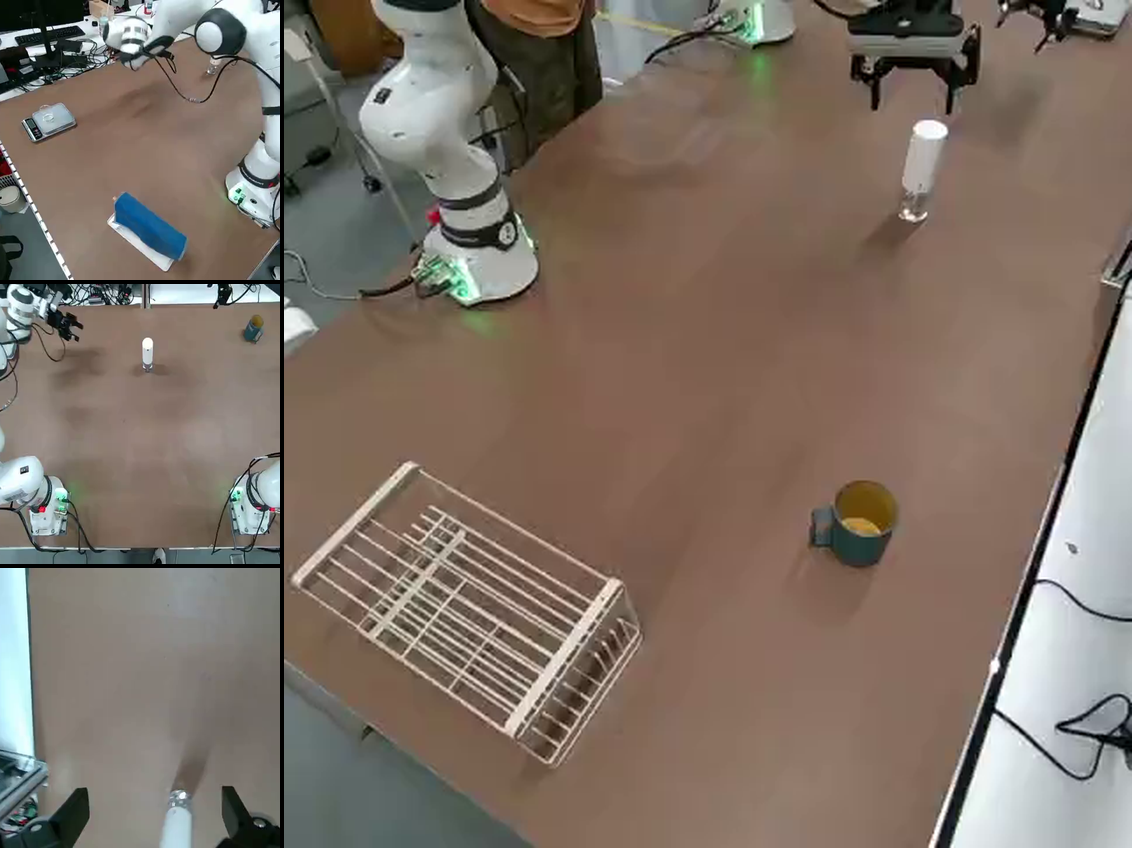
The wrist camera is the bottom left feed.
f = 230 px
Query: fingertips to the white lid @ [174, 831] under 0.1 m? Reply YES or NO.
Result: NO.
